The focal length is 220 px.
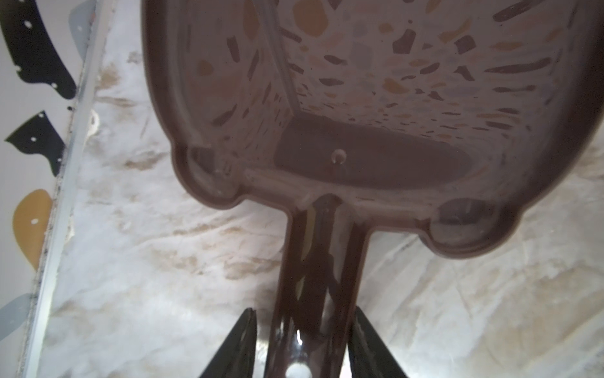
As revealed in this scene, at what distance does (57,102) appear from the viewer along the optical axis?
5.96 inches

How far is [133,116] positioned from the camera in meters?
0.104

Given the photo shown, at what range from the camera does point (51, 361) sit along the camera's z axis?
11.2 cm

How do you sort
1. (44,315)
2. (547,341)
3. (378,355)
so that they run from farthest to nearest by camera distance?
(44,315)
(547,341)
(378,355)

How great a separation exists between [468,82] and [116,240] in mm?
173

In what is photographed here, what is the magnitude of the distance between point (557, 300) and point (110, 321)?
0.204 m

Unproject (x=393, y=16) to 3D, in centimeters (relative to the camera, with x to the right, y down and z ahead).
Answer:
(3.7, -6.4, 9.1)

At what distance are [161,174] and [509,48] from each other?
15.6cm

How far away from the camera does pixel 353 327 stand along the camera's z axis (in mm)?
81

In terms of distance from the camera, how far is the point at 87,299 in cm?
10.9

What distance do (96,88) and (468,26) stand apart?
0.543ft

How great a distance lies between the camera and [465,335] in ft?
0.297

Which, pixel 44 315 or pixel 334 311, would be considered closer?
pixel 334 311

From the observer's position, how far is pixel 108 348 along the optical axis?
0.354 ft

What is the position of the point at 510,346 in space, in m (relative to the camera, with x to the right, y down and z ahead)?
(0.088, 0.062, 0.089)

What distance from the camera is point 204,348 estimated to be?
102 mm

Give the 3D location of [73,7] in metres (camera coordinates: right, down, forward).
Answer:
(-0.150, -0.112, 0.148)

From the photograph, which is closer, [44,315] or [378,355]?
[378,355]

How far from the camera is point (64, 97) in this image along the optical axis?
0.155 metres

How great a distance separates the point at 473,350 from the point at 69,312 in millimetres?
196

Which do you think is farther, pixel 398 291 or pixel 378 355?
pixel 398 291

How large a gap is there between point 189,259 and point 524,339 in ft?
0.491

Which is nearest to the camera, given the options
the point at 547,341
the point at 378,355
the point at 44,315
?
the point at 378,355
